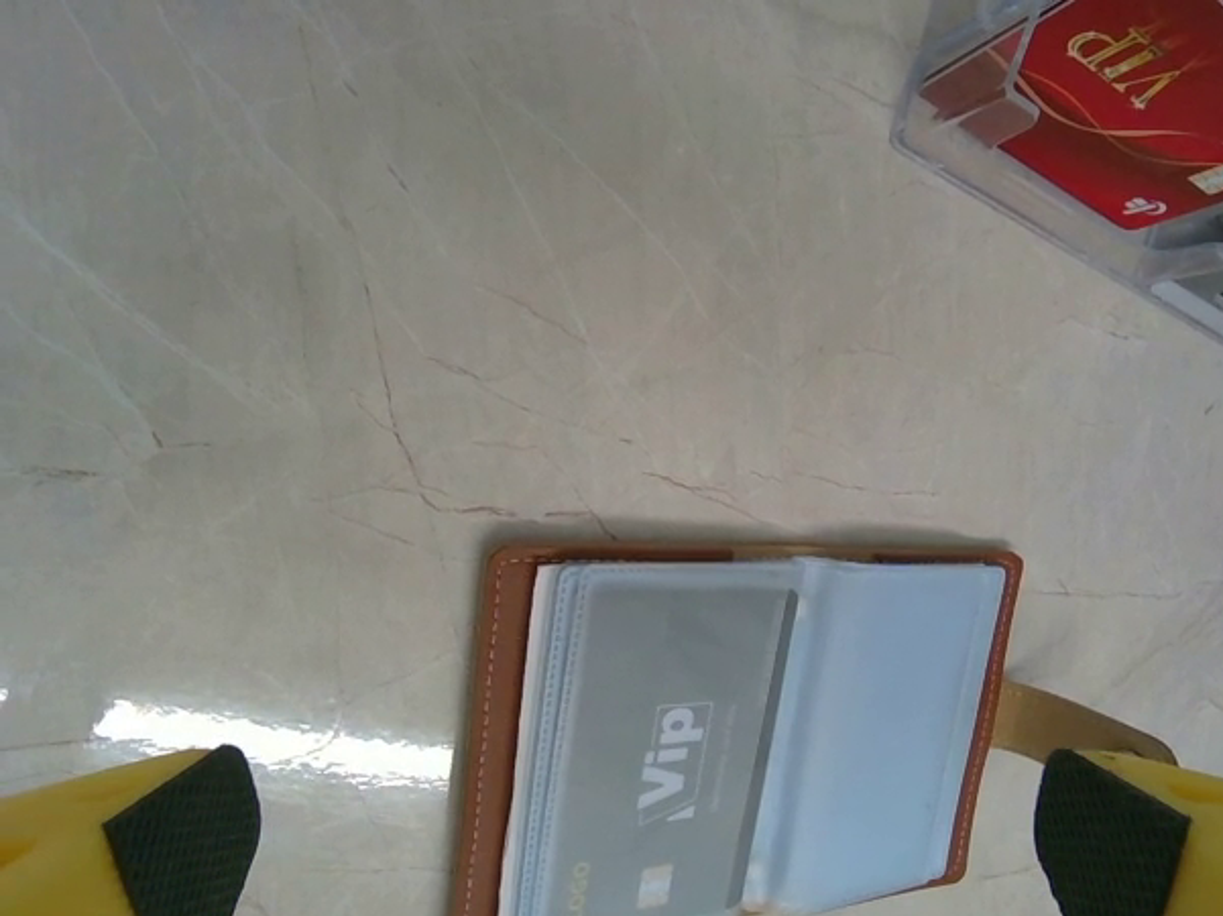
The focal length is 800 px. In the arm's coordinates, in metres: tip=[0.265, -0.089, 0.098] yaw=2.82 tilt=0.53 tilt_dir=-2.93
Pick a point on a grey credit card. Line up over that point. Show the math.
Grey credit card: pixel (672, 701)
Spot straight below the gripper: (460, 593)
Gap right in the picture ≈ 0.044 m
Gap up in the picture ≈ -0.028 m
Picture right, in the arm's axes = (cos(yaw), sin(yaw)) = (cos(2.82), sin(2.82)) = (-0.949, 0.316)
Picture up, in the arm's axes = (-sin(yaw), cos(yaw)) = (-0.316, -0.949)
Move = gap right × picture right + gap up × picture up = 0.044 × (-0.949, 0.316) + (-0.028) × (-0.316, -0.949) = (-0.033, 0.040) m
Goal = tip + move = (0.265, -0.089) + (-0.033, 0.040) = (0.232, -0.049) m
Length of the move = √((-0.033)² + 0.040²) = 0.052 m
Lined up before the move (within 0.02 m)? 0.052 ≥ 0.02, so no
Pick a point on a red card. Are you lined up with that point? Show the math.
Red card: pixel (1169, 100)
Spot straight below the gripper: (460, 593)
Gap right in the picture ≈ 0.147 m
Gap up in the picture ≈ 0.103 m
Picture right, in the arm's axes = (cos(yaw), sin(yaw)) = (cos(2.82), sin(2.82)) = (-0.949, 0.316)
Picture up, in the arm's axes = (-sin(yaw), cos(yaw)) = (-0.316, -0.949)
Move = gap right × picture right + gap up × picture up = 0.147 × (-0.949, 0.316) + 0.103 × (-0.316, -0.949) = (-0.172, -0.051) m
Goal = tip + move = (0.265, -0.089) + (-0.172, -0.051) = (0.093, -0.140) m
Length of the move = √((-0.172)² + (-0.051)²) = 0.179 m
Lined up (within 0.02 m)? 0.179 ≥ 0.02, so no
